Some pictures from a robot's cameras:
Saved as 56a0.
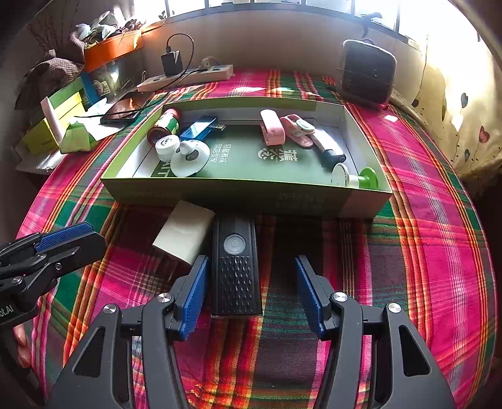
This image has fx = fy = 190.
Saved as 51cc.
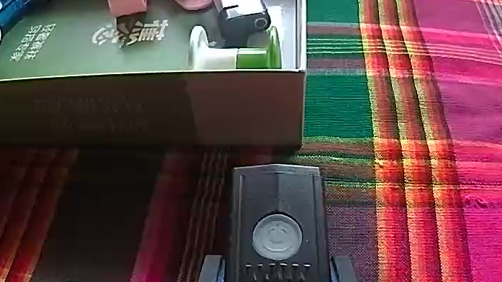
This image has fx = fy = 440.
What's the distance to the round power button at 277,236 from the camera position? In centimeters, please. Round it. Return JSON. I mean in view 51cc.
{"estimate_cm": 11}
